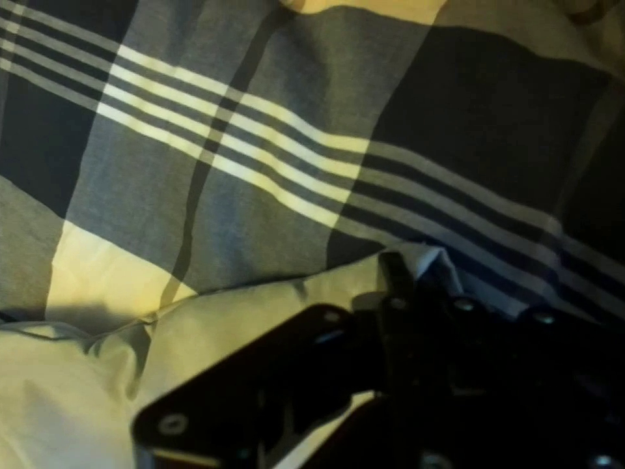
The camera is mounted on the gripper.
depth of the pillow case located at column 23, row 398
Reply in plain English. Depth: 255 millimetres.
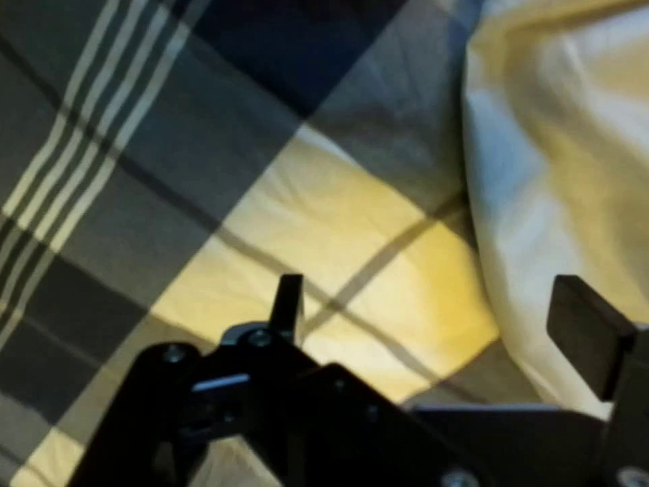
depth of the wrinkled pillow case located at column 627, row 170
Reply in plain English. Depth: 215 millimetres.
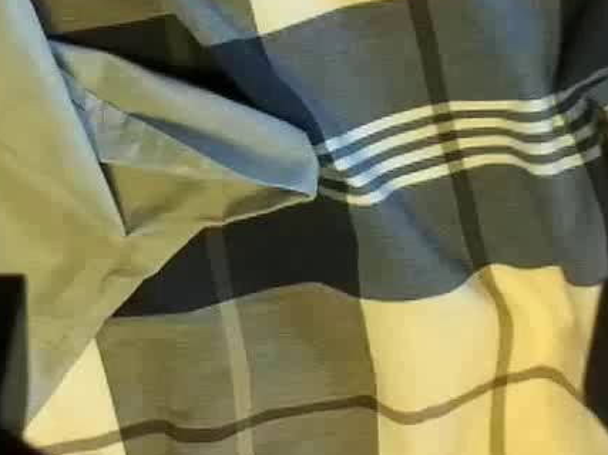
depth of the spot at column 286, row 218
Reply in plain English. Depth: 545 millimetres.
